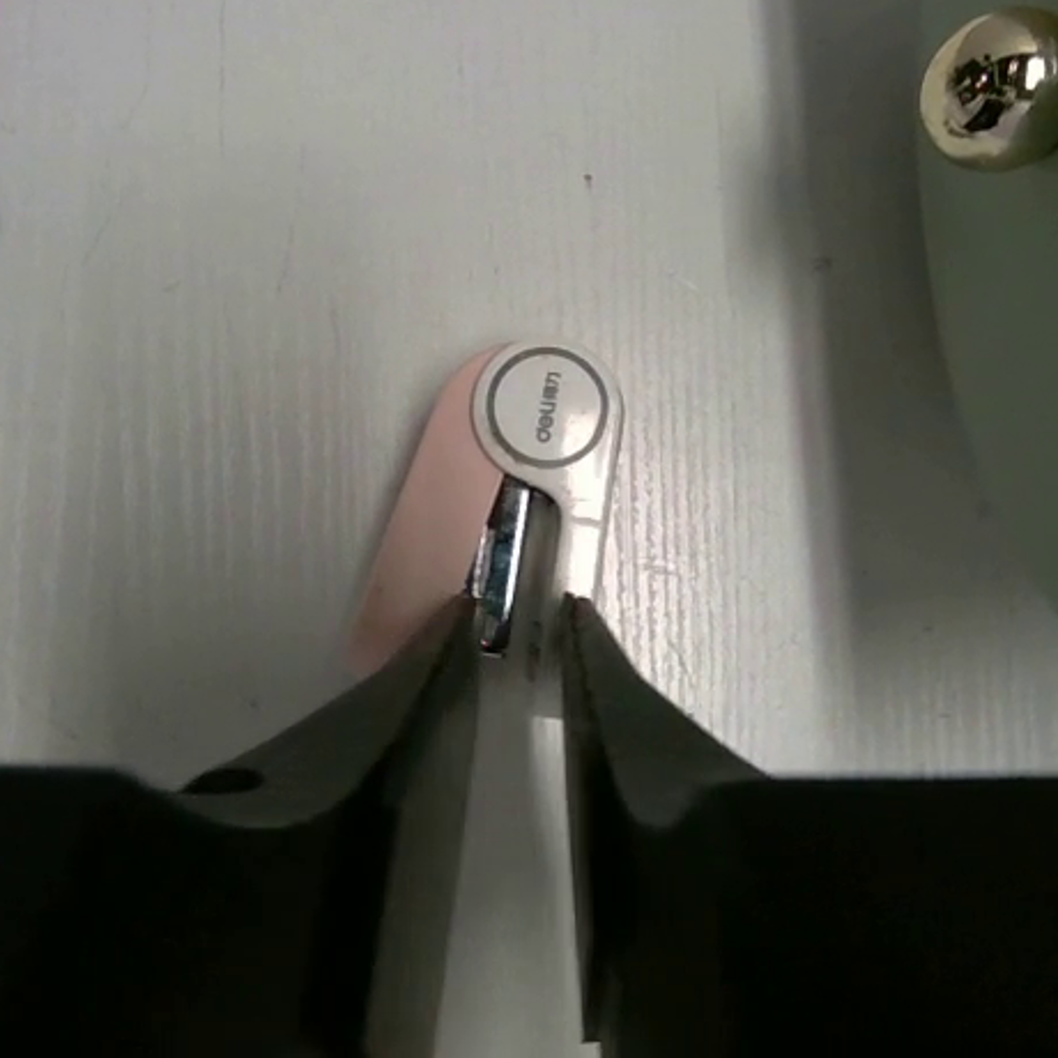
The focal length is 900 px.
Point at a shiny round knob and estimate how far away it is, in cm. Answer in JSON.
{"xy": [1003, 86], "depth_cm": 12.8}
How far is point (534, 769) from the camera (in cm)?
17.5
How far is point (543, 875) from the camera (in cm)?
17.3
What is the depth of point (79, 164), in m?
0.17
